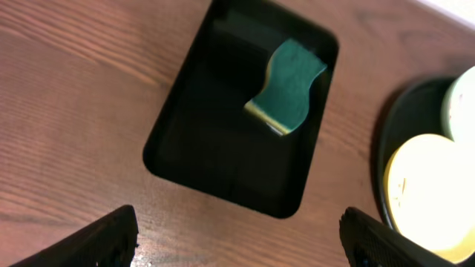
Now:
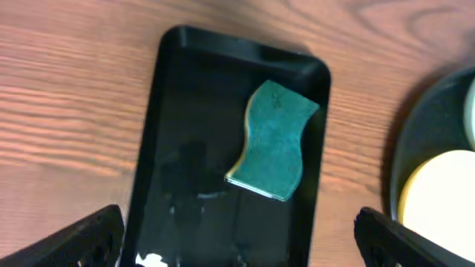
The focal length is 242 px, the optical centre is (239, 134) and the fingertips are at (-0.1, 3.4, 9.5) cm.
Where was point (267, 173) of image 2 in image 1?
[280, 106]
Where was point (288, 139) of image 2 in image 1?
[300, 86]
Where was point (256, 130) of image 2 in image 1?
[276, 72]
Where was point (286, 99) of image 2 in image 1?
[303, 55]
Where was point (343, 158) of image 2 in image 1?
[340, 122]
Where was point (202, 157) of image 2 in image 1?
[227, 89]
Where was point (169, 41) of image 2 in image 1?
[221, 1]
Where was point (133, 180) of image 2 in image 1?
[170, 91]
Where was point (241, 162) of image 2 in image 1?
[260, 93]
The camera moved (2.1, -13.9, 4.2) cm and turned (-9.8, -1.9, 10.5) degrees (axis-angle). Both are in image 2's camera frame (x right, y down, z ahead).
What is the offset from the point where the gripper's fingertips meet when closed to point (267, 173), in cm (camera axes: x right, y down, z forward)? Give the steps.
Same point in image 1: (280, 106)
Lens distortion: small
Without the rotation = (280, 106) rotated by (9.8, 1.9, -10.5) degrees = (280, 54)
Disparity in y = 54 - 173 = -119 px
Pixels from centre = 54 - 134 = -80 px
Depth = (focal length * move down - pixels from centre * move ahead) / disparity = (242 * (-13.9) - (-80) * 4.2) / (-119) = (-3363.8 - (-336)) / (-119) = -3027.8 / (-119) = 25.4 cm
Right of the camera = (x - centre x) * depth / focal length = (267 - 239) * 25.4 / 242 = 2.9 cm
Down from the camera = (y - centre y) * depth / focal length = (173 - 134) * 25.4 / 242 = 4.1 cm
From the fingertips = (right, down, depth) - fingertips = (2.9, 4.1, 25.4) - (-0.1, 3.4, 9.5) = (3.0, 0.7, 15.9) cm
Between the fingers? no
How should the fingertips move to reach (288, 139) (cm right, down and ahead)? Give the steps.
Same point in image 1: (300, 86)
Lens distortion: small
Without the rotation = (300, 86) rotated by (9.8, 1.9, -10.5) degrees = (298, 29)
Disparity in y = 29 - 139 = -110 px
Pixels from centre = 29 - 134 = -105 px
Depth = (focal length * move down - pixels from centre * move ahead) / disparity = (242 * (-13.9) - (-105) * 4.2) / (-110) = (-3363.8 - (-441)) / (-110) = -2922.8 / (-110) = 26.6 cm
Right of the camera = (x - centre x) * depth / focal length = (288 - 239) * 26.6 / 242 = 5.4 cm
Down from the camera = (y - centre y) * depth / focal length = (139 - 134) * 26.6 / 242 = 0.5 cm
From the fingertips = (right, down, depth) - fingertips = (5.4, 0.5, 26.6) - (-0.1, 3.4, 9.5) = (5.5, -2.9, 17.1) cm
Between the fingers? no
